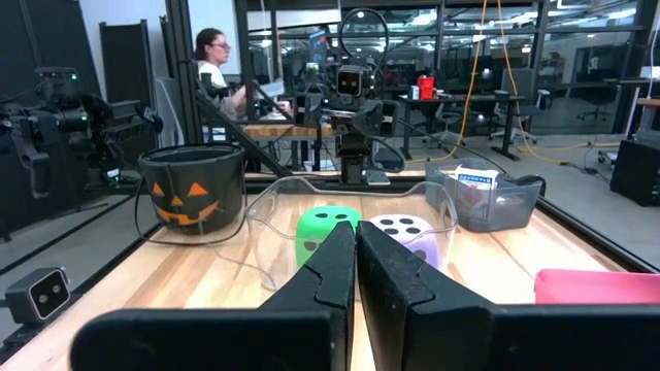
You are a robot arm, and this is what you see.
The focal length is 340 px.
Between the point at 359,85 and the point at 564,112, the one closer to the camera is the point at 359,85.
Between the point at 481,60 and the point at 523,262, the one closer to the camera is the point at 523,262.
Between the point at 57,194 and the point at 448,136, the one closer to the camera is the point at 57,194.
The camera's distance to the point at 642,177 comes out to 2.58 m.
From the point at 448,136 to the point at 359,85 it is 3.95 m.
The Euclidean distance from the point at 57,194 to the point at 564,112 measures 5.86 m.
